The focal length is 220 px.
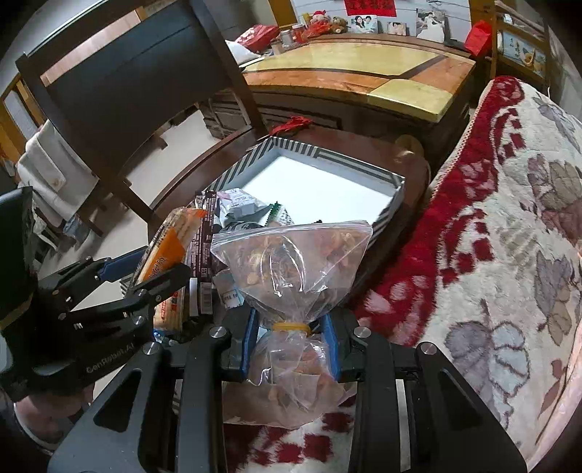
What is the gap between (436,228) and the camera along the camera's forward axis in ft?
0.74

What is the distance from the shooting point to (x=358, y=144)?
1.041ft

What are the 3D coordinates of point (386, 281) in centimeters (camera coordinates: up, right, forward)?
(-4.5, 10.3, 21.7)

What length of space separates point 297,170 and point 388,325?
0.791ft

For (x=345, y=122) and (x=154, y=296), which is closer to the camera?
(x=154, y=296)

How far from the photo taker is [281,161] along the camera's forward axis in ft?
1.13

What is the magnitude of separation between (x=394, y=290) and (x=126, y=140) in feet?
1.55

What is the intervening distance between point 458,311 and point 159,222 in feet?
1.52

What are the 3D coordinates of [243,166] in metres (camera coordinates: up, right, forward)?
(0.109, -0.068, 0.325)

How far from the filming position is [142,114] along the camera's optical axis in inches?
11.75

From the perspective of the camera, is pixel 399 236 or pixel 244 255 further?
pixel 399 236

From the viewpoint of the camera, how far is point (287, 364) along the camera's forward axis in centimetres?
8.0

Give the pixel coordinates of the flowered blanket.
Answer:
(509,218)

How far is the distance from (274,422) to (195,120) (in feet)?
7.83

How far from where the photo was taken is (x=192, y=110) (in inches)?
81.13

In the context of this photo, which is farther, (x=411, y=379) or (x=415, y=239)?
(x=415, y=239)

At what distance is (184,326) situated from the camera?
0.668 feet

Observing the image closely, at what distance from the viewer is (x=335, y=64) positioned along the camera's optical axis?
22.60 inches
